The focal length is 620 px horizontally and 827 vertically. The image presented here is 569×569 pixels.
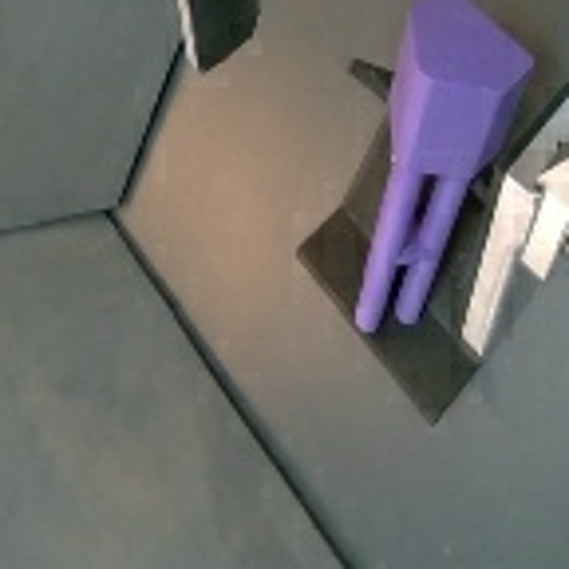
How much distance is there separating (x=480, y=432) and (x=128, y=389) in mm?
266

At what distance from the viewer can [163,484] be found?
45.8 cm

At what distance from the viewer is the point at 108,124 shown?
1.659ft

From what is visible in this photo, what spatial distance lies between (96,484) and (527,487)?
0.301 meters

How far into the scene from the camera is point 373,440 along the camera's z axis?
42.1 cm

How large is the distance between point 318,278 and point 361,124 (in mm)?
83

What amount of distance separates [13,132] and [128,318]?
146mm

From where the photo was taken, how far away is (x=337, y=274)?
1.282 feet

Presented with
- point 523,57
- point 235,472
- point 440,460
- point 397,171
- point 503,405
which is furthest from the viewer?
point 235,472

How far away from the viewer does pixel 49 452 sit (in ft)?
1.548

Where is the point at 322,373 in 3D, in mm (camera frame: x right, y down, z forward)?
(27, 47, 439)

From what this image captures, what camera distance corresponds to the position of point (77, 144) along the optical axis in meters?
0.512

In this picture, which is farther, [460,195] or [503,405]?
[503,405]

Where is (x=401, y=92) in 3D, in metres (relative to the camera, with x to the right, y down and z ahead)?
(0.053, -0.065, 0.276)

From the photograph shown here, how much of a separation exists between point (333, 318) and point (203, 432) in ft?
0.403

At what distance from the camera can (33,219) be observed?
0.538 m

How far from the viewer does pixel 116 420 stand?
0.477m

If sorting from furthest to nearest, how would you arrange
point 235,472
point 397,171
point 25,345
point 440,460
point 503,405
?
1. point 25,345
2. point 235,472
3. point 440,460
4. point 503,405
5. point 397,171

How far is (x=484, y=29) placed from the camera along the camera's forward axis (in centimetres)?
26.7

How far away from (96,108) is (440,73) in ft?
1.088

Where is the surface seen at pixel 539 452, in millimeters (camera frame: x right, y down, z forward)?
(151, 75, 358)

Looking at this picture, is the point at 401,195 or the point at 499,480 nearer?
the point at 401,195

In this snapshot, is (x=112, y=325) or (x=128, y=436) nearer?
(x=128, y=436)
